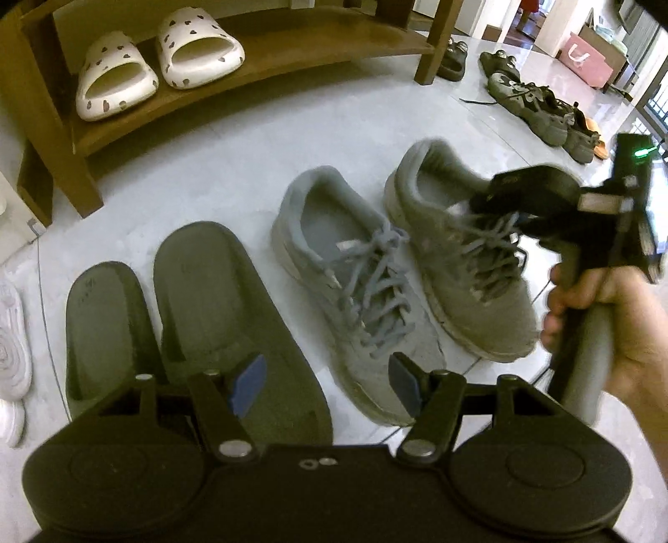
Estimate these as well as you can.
What's the distance to the point at <116, 434> from the camera position (mm)?
=> 57 mm
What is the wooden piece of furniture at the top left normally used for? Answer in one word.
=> Storage
I'd like the distance from the camera to the floor at <234, 176>. I need it in mm.
=> 361 mm
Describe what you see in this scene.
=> Several pairs of footwear are set out on a pale tiled floor, including dark slides and grey lace-up sneakers, with more shoes near a wooden rack. On the right, a hand holds a dark gripping device close to one of the sneakers. A black gripper fills the bottom edge of the view.
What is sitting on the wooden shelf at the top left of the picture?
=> It is a pair of white clogs with dark spots.
Which is at a greater distance from the camera, the point at <131, 164> or the point at <338, 404>?
=> the point at <131, 164>
